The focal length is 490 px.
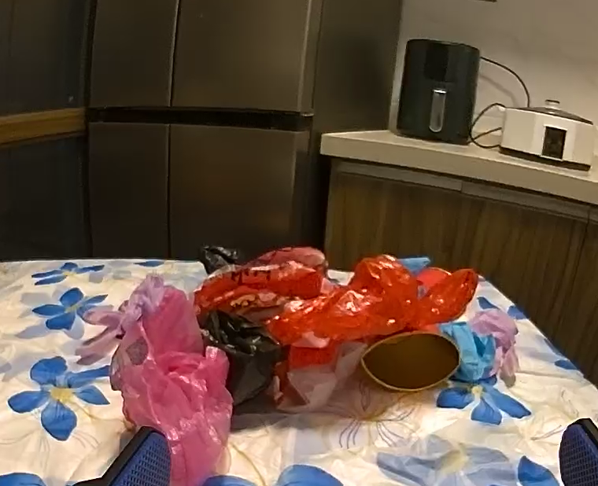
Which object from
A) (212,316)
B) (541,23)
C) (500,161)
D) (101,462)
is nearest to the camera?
(101,462)

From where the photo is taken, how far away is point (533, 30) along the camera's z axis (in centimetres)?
131.5

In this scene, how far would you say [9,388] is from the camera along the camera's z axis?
332 millimetres

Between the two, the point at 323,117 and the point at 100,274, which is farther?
the point at 323,117

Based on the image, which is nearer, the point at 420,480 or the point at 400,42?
the point at 420,480

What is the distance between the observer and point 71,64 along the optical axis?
4.317 ft

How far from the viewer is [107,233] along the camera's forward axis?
4.457 ft

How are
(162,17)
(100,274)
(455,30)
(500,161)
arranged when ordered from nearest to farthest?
(100,274)
(500,161)
(162,17)
(455,30)

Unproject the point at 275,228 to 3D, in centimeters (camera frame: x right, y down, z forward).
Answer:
(-5.5, -3.4, 110.3)

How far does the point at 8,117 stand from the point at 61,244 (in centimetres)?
45.9

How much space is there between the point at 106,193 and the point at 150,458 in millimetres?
1348

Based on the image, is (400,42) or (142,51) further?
(400,42)

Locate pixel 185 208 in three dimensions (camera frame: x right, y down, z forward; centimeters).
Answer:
(-29.0, -9.0, 119.8)

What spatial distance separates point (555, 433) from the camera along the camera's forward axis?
333 mm

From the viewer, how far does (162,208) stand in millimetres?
1232

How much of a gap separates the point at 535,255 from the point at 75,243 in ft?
4.406

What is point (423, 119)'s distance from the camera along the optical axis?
1276 mm

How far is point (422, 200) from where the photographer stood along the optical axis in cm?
106.7

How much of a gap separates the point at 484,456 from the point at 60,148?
4.637 ft

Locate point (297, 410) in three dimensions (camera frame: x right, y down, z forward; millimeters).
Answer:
(-3, 125, 346)

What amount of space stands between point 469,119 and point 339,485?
123.8 centimetres

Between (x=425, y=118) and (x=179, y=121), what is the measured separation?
65.4 centimetres

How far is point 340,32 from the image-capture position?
1.089 m
